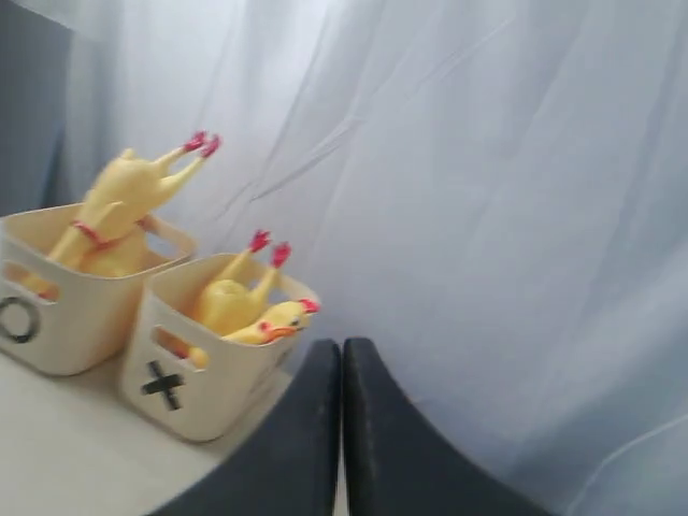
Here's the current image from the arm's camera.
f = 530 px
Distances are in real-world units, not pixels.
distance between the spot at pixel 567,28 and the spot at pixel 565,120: 13 cm
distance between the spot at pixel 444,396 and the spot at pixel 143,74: 82 cm
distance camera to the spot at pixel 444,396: 92 cm
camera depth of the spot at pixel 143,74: 103 cm
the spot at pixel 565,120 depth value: 78 cm
